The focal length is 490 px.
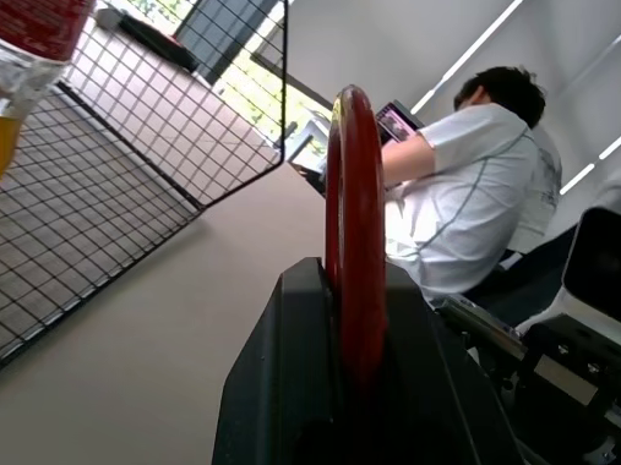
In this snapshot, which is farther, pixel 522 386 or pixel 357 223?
pixel 522 386

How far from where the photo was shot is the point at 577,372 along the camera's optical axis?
0.504 feet

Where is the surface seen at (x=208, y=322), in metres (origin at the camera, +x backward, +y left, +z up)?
(-0.272, 0.058, -0.052)

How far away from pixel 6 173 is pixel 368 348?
0.820 ft

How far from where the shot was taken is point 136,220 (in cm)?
29.9

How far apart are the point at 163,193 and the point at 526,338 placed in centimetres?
26.9

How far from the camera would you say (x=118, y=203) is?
299 millimetres

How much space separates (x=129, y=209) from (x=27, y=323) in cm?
12.9

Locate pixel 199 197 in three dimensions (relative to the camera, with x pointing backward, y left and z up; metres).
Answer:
(-0.381, 0.089, 0.028)

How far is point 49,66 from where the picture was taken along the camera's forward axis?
0.638ft

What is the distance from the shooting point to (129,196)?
31.5cm

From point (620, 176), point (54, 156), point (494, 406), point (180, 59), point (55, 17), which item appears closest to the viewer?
point (494, 406)

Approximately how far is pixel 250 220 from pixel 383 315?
14.13 inches

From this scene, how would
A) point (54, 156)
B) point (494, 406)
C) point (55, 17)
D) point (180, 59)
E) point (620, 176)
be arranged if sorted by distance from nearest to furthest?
point (494, 406)
point (620, 176)
point (55, 17)
point (54, 156)
point (180, 59)

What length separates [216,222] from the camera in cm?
37.6

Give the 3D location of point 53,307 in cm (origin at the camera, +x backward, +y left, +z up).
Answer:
(-20.0, 11.0, -3.2)

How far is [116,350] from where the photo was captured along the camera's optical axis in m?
0.21

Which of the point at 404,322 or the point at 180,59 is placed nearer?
the point at 404,322

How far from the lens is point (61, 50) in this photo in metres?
0.19

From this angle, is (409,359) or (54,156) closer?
(409,359)

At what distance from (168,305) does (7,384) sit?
101 millimetres

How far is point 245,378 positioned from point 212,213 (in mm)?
328

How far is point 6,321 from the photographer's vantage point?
0.18 m
